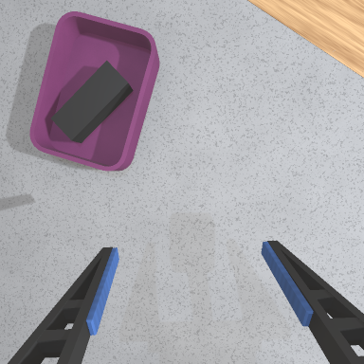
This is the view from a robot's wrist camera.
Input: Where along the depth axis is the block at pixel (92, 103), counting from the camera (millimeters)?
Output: Around 181mm.
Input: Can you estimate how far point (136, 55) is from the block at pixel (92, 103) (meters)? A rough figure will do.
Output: approx 0.06m
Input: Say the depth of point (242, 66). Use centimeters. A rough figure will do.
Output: The depth is 20cm.
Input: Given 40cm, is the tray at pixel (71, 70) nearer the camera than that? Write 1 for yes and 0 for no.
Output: 1
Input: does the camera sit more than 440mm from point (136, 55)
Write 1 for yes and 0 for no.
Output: 0
